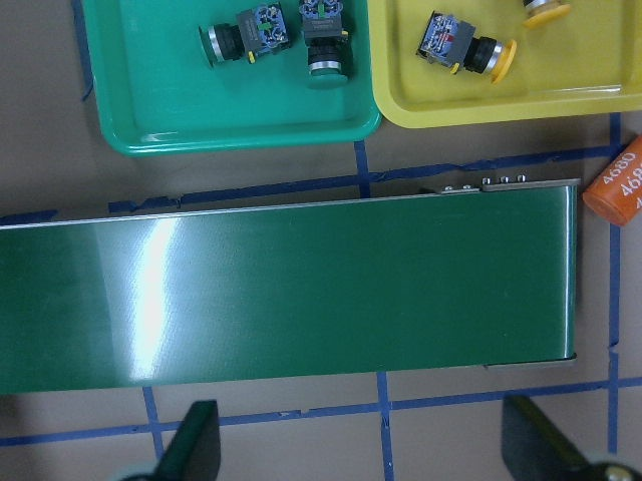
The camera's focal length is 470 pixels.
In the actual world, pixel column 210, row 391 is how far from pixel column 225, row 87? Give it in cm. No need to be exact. 31 cm
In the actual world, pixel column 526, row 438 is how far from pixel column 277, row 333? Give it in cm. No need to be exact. 29 cm
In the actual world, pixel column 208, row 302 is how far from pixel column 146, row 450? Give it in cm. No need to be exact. 23 cm
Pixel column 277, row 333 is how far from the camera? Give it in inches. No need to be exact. 16 in
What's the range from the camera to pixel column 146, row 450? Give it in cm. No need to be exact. 51 cm
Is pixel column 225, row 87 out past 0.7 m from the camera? no
